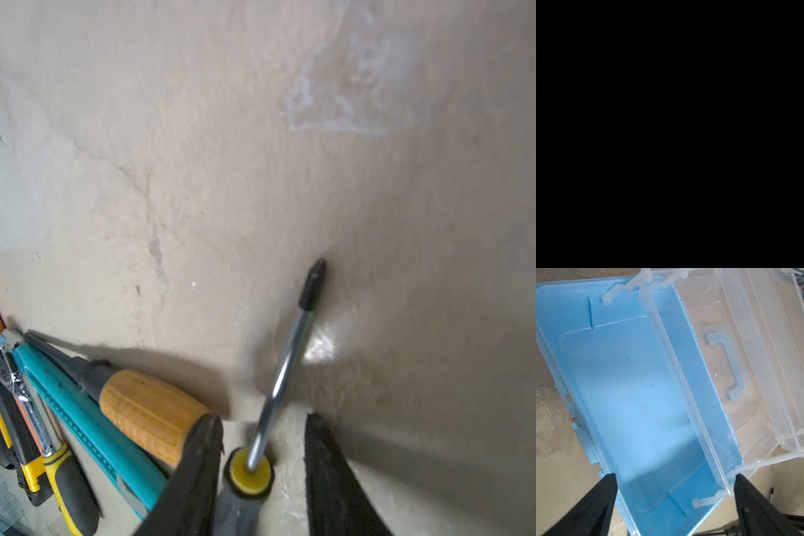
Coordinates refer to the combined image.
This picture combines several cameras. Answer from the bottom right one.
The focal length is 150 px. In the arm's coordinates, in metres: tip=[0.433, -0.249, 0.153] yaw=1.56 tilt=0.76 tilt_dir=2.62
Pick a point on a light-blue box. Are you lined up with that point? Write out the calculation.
Light-blue box: pixel (619, 384)
Where the gripper would land if lowered vertically: (632, 452)
Gap right in the image ≈ -0.023 m
Gap up in the image ≈ 0.090 m
Image right, in the arm's axes = (cos(yaw), sin(yaw)) = (cos(1.56), sin(1.56)) = (0.011, 1.000)
Image up, in the arm's axes = (-sin(yaw), cos(yaw)) = (-1.000, 0.011)
Move = gap right × image right + gap up × image up = -0.023 × (0.011, 1.000) + 0.090 × (-1.000, 0.011) = (-0.090, -0.022) m
Goal = tip + move = (0.433, -0.249) + (-0.090, -0.022) = (0.343, -0.271) m
Distance to move = √((-0.090)² + (-0.022)²) = 0.093 m
Lined up (within 0.02 m)? 0.093 ≥ 0.02, so no
